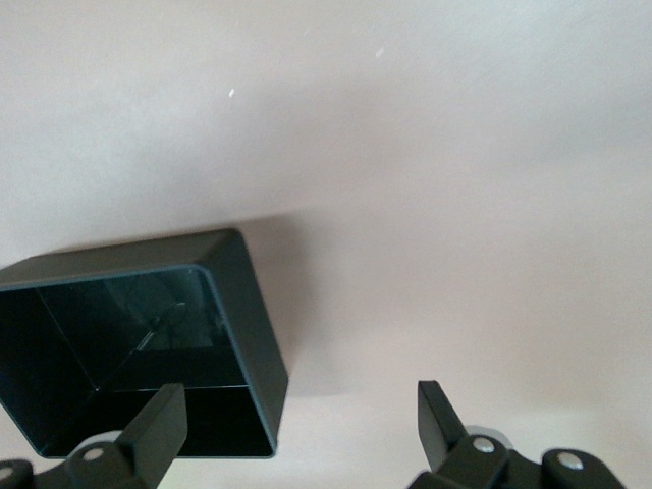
1. Give me the depth of the spot at (356,37).
Close to 32.8 cm.
2. Give me the depth of the box located at (250,341).
Close to 37.0 cm.
3. Give me the depth of the spot at (117,291).
Close to 44.7 cm.
